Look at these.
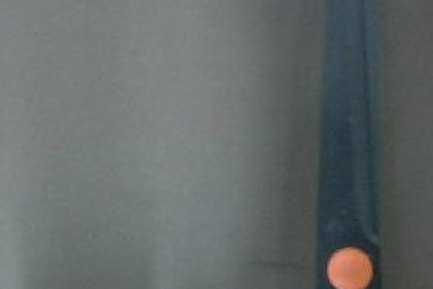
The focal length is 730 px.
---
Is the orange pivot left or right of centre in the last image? right
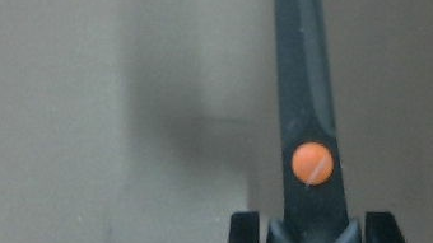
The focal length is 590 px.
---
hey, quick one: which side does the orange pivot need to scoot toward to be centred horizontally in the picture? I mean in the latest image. left
